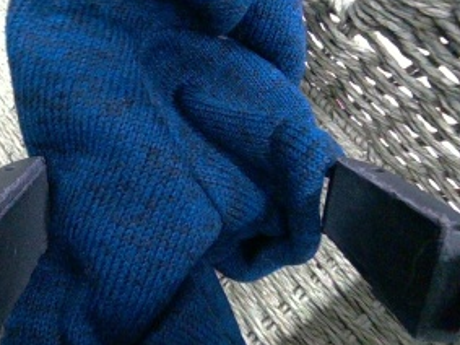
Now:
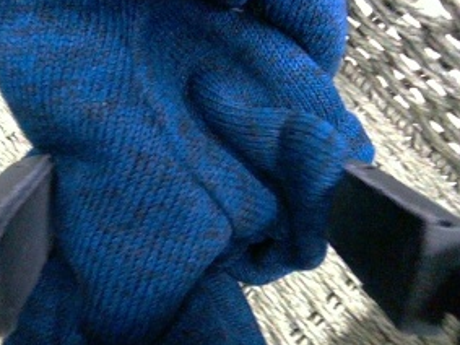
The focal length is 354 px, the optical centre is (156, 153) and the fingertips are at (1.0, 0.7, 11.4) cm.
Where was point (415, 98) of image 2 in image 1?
[364, 117]
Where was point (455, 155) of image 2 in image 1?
[401, 166]
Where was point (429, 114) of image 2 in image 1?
[377, 131]
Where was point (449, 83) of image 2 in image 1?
[385, 105]
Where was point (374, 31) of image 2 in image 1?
[327, 62]
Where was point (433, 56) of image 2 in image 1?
[371, 82]
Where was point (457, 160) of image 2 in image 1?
[402, 171]
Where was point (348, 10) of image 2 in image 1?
[307, 44]
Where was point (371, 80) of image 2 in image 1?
[331, 102]
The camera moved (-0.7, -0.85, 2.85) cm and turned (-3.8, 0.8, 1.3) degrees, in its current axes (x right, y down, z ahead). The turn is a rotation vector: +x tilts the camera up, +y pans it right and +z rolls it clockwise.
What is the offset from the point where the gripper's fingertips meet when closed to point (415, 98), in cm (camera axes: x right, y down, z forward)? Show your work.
Same point in image 1: (364, 117)
Lens distortion: small
Corrected for the turn = (364, 117) rotated by (3.8, -0.8, -1.3) degrees = (358, 89)
Disparity in x = 358 - 415 = -57 px
Pixels from centre = 358 - 156 = 202 px
Depth = (focal length × move right - pixels from centre × move ahead) / disparity = (354 × (-0.7) - 202 × 2.85) / (-57) = (-247.8 - 575.7) / (-57) = -823.5 / (-57) = 14.4 cm
Right of the camera = (x - centre x) × depth / focal length = (415 - 156) × 14.4 / 354 = 10.5 cm
Down from the camera = (y - centre y) × depth / focal length = (98 - 153) × 14.4 / 354 = -2.2 cm
Offset = (right, down, depth) - fingertips = (10.5, -2.2, 14.4) - (1.0, 0.7, 11.4) = (9.5, -2.9, 3.0) cm
Would closing now pinch that exact spot? no
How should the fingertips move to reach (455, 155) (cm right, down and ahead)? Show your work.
Same point in image 1: (401, 166)
Lens distortion: small
Corrected for the turn = (401, 166) rotated by (3.8, -0.8, -1.3) degrees = (394, 137)
Disparity in x = 394 - 455 = -61 px
Pixels from centre = 394 - 156 = 238 px
Depth = (focal length × move right - pixels from centre × move ahead) / disparity = (354 × (-0.7) - 238 × 2.85) / (-61) = (-247.8 - 678.3) / (-61) = -926.1 / (-61) = 15.2 cm
Right of the camera ≈ 13.0 cm
Down from the camera ≈ 0.1 cm
Offset = (right, down, depth) - fingertips = (13.0, 0.1, 15.2) - (1.0, 0.7, 11.4) = (12.0, -0.6, 3.8) cm
Would closing now pinch that exact spot? no
